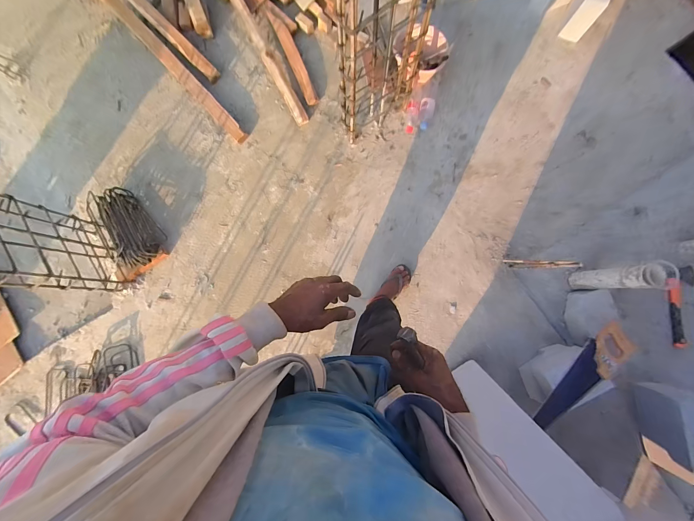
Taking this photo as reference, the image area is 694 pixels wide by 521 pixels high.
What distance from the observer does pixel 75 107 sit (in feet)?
5.166

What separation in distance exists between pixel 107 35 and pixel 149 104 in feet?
1.678

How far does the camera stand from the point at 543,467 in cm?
83.4

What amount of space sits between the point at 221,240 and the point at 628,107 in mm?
2113

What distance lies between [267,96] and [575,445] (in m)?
2.161

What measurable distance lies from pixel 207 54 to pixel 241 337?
1.834 meters

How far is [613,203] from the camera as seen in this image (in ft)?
4.616

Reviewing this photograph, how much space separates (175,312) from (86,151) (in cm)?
106.7

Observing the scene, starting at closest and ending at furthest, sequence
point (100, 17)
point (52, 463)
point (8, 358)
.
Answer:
point (52, 463)
point (8, 358)
point (100, 17)

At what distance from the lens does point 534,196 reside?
55.13 inches

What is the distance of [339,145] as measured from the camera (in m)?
1.454

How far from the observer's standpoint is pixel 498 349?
4.275 ft

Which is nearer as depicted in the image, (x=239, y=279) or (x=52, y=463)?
(x=52, y=463)

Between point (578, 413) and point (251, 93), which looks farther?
point (251, 93)

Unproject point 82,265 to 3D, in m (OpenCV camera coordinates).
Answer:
(-1.179, 0.023, 1.296)

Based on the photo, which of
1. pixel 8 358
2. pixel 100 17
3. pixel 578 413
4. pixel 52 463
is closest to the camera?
pixel 52 463

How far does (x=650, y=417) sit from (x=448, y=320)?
91.0cm

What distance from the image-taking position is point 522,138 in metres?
1.463

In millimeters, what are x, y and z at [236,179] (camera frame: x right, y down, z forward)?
(-559, -409, 1467)

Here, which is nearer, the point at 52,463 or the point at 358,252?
the point at 52,463

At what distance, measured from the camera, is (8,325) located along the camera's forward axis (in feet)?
4.562

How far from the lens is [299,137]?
1.490 m

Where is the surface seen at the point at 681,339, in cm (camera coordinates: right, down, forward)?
(150.1, 35.5, 131.3)
